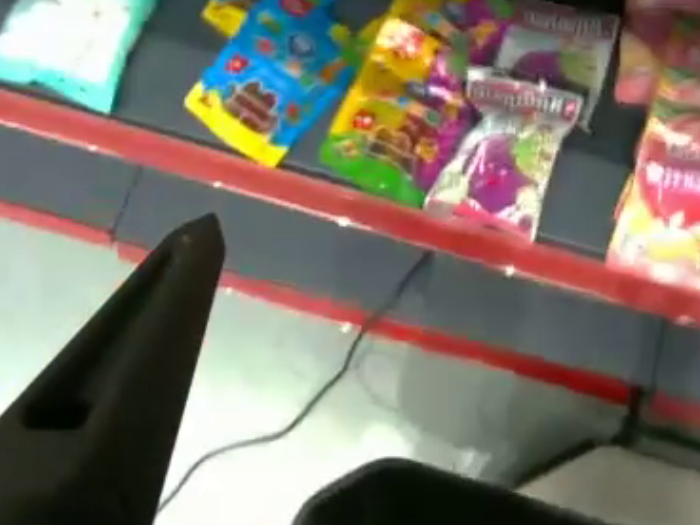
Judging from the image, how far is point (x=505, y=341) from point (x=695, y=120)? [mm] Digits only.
472

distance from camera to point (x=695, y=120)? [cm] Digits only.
53.4

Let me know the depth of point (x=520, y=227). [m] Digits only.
0.555

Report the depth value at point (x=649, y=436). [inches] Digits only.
37.6

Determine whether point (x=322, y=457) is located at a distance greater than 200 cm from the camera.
No

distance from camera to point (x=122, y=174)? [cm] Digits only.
102.0

